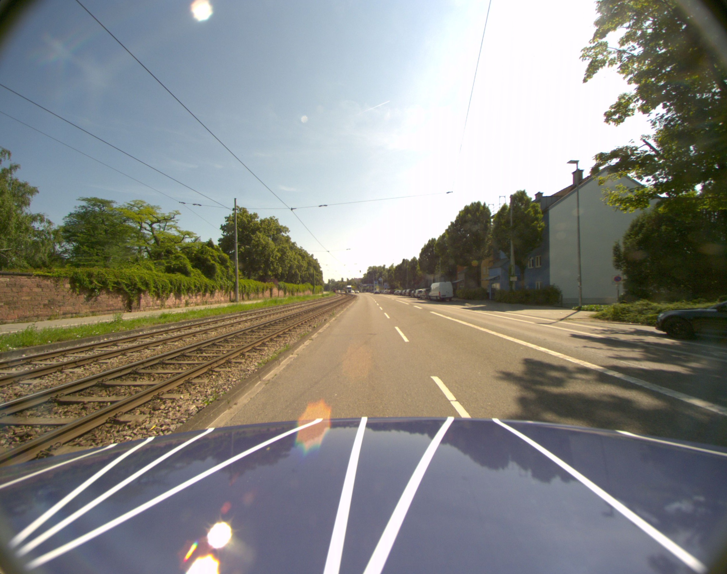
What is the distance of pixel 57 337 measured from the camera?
25.1ft

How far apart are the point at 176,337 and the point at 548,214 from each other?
31002 mm

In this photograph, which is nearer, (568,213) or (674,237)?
(674,237)

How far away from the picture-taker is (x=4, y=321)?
1015 centimetres

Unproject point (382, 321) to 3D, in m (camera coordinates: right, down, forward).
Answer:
(0.93, 1.62, 13.19)

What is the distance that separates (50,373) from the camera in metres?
5.04

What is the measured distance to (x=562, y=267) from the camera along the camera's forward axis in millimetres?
24697

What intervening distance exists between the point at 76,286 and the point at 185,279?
7.92m

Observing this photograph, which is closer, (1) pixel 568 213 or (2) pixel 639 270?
(2) pixel 639 270

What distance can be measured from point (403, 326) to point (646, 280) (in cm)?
1467

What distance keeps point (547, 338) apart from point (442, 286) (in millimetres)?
26269

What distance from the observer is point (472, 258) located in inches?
1333

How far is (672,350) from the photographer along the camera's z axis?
7.00 m

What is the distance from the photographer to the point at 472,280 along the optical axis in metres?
40.2

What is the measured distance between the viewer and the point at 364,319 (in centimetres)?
1382

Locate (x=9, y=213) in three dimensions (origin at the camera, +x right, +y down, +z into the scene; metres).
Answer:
(-26.91, -5.80, 19.34)

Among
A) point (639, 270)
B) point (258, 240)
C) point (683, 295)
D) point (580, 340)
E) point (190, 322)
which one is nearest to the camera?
point (580, 340)

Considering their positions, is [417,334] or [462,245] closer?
[417,334]

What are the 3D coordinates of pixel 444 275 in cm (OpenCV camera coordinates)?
(1643, -303, 5281)

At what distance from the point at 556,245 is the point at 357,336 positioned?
25.0 m

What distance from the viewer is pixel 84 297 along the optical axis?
42.7 ft

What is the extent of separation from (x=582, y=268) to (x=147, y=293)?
35.8 metres

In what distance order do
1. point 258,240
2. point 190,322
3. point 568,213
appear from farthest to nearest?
1. point 258,240
2. point 568,213
3. point 190,322
